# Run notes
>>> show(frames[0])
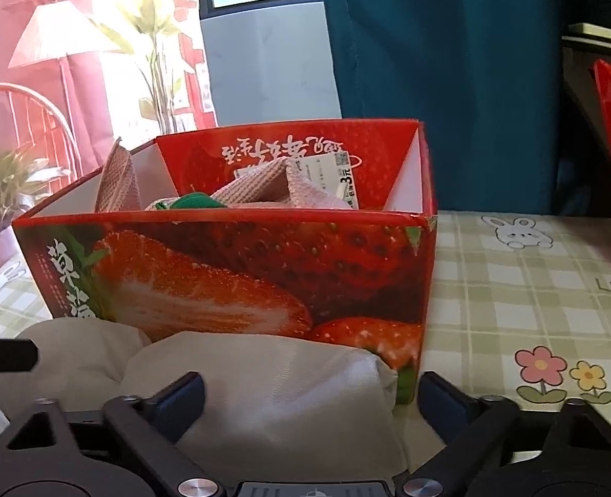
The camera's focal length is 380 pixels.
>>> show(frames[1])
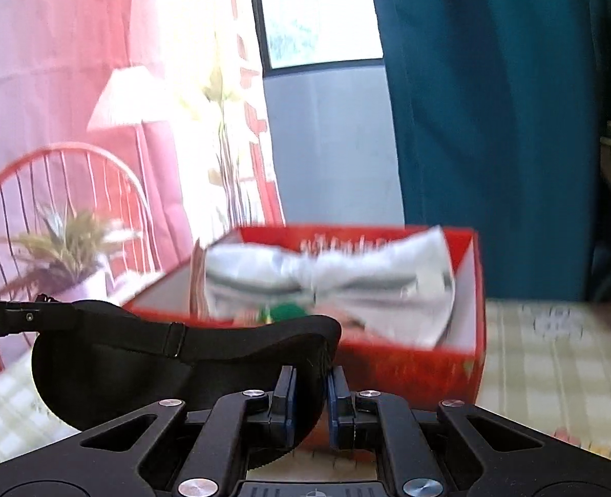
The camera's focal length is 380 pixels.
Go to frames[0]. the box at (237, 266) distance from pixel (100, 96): 69.2 cm.
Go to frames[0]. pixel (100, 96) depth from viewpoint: 66.5 cm.
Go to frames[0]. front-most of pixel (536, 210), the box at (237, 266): The box at (237, 266).
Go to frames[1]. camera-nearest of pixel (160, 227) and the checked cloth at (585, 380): The checked cloth at (585, 380).
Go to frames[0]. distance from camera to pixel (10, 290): 40.2 cm.
